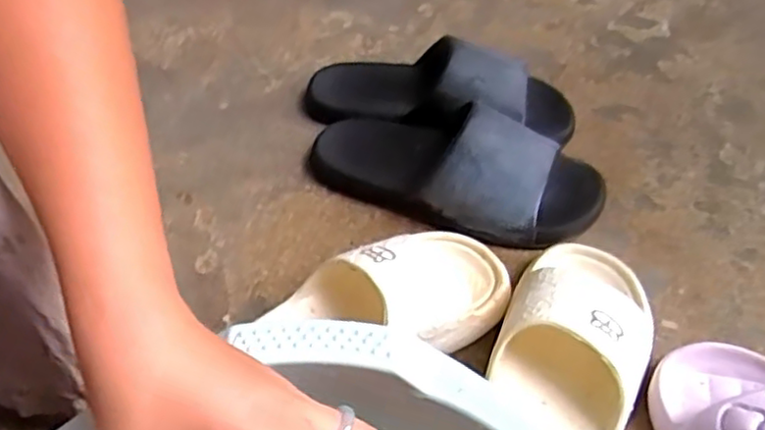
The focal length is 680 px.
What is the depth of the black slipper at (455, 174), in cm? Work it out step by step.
Edge pixels: (328, 126), (599, 215)
Actual size parallel to the image plane ≈ 25.4 cm
Size in pixels = √((599 - 328)² + (215 - 126)²) = 285 px
Distance from the camera = focal length · actual size / size in pixels = 680 · 25.4 / 285 = 60.6 cm
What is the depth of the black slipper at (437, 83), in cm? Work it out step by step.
Edge pixels: (307, 83), (572, 109)
Actual size parallel to the image plane ≈ 26.4 cm
Size in pixels = √((572 - 307)² + (109 - 83)²) = 266 px
Distance from the camera = focal length · actual size / size in pixels = 680 · 26.4 / 266 = 67.5 cm
